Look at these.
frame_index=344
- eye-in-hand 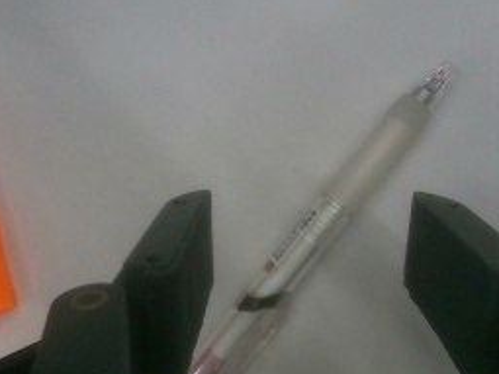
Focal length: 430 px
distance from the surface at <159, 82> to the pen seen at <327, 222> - 7.7 centimeters
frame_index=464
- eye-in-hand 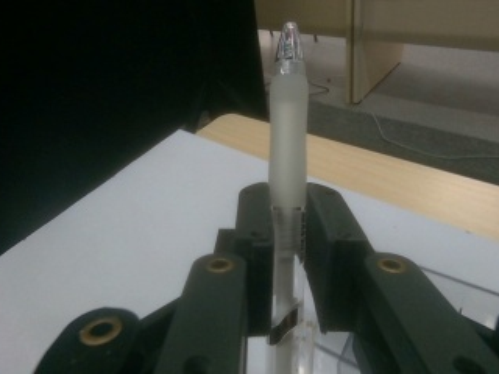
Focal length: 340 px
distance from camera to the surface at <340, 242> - 7.0 centimeters
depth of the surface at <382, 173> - 40.2 centimeters
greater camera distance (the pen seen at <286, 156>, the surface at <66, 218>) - the surface at <66, 218>
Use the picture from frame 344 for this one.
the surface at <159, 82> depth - 15.4 centimeters
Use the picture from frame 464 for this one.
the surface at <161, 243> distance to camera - 35.1 centimeters
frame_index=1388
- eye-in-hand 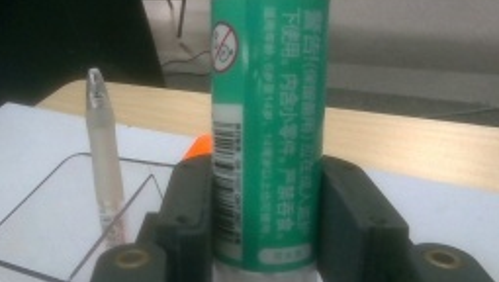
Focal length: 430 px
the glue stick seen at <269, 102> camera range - 7.3 centimeters
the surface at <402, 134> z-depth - 35.8 centimeters
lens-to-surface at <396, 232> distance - 6.4 centimeters
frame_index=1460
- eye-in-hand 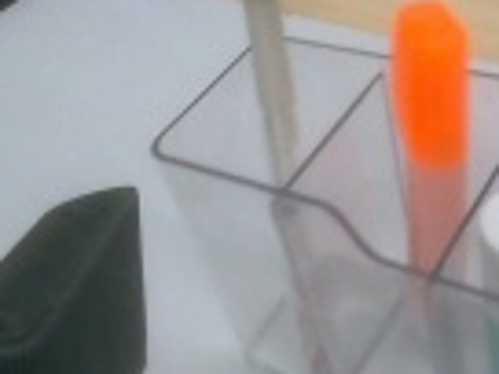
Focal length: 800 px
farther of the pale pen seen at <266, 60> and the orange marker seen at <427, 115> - the pale pen
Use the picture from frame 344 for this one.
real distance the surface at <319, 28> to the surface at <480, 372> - 11.5 centimeters
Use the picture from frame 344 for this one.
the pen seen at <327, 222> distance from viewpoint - 13.4 centimeters
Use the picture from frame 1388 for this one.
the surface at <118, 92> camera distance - 50.9 centimeters
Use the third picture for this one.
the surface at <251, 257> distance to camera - 7.8 centimeters
